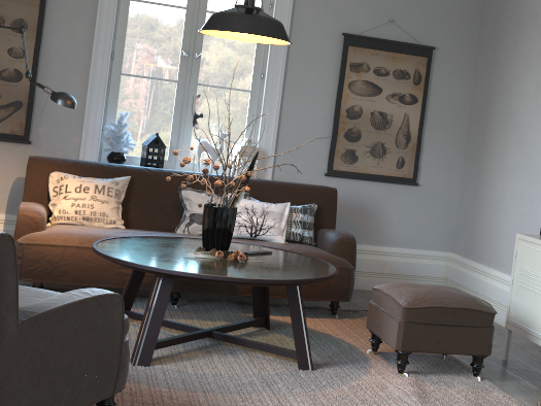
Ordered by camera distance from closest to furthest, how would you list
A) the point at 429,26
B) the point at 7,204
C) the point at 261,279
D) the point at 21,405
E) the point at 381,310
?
1. the point at 21,405
2. the point at 261,279
3. the point at 381,310
4. the point at 7,204
5. the point at 429,26

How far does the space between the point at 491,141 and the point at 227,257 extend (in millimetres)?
2947

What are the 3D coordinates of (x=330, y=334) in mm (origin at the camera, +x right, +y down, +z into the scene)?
(362, 786, 5546)

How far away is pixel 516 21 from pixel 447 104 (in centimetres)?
96

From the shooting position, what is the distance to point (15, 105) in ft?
21.8

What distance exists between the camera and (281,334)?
5.42 meters

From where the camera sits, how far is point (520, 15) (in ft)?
21.8

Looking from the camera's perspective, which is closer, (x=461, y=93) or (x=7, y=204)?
(x=7, y=204)

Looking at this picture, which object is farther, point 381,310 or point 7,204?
point 7,204

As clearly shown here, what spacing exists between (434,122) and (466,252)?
3.57 ft

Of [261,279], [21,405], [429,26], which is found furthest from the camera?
[429,26]

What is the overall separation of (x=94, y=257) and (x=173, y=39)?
6.76ft

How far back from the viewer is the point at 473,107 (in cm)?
734

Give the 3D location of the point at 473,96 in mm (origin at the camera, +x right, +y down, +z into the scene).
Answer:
(1664, -872, 7358)

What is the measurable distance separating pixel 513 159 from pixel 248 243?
2230mm

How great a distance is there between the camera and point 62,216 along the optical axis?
5.98 meters

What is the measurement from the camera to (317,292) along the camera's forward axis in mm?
5891

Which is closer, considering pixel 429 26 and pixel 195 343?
pixel 195 343

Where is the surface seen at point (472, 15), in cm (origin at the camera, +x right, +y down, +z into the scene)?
(166, -154, 733)

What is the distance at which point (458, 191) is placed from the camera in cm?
747

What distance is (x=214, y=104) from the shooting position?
7017 mm

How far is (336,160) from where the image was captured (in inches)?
283

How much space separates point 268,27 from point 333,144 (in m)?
2.58
